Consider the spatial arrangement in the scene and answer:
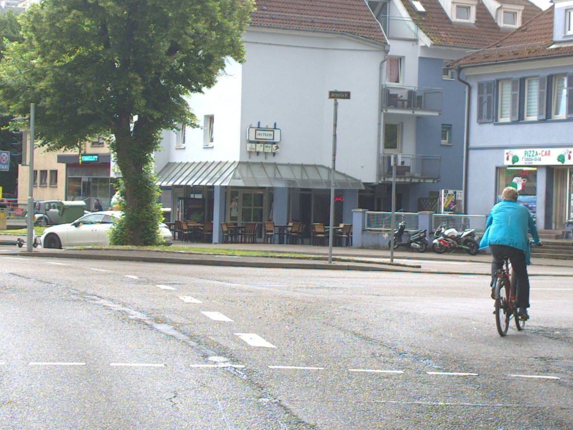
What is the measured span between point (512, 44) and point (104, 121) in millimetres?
22137

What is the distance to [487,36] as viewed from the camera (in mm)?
64297

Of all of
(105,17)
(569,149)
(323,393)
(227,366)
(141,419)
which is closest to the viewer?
(141,419)

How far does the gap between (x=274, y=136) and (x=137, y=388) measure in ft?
158

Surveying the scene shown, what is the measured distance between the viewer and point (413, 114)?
201 ft

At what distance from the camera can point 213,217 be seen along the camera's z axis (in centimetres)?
6560

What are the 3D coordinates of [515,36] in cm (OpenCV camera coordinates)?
(1029, -798, 6536)

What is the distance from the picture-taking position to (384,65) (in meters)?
60.8

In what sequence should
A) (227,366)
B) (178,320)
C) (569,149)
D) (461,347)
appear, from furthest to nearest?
(569,149) > (178,320) > (461,347) > (227,366)

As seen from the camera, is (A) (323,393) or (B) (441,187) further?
(B) (441,187)

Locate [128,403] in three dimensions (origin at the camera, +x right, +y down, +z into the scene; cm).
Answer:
(-115, 136, 1048)

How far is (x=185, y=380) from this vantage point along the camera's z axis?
466 inches

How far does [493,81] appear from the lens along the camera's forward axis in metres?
56.8

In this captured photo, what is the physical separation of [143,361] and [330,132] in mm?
47698

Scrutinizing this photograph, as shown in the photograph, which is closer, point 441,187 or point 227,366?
point 227,366

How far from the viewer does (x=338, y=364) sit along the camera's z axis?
13479mm

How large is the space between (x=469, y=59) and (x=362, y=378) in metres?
52.7

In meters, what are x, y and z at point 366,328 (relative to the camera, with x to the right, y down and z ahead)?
(0.98, 1.38, 17.70)

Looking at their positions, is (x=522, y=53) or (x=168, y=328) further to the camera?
(x=522, y=53)

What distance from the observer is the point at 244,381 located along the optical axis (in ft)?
39.2

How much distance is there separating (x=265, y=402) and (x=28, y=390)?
1.82 meters

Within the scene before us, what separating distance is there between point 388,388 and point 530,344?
5.20m

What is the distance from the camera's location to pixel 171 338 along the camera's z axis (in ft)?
50.0
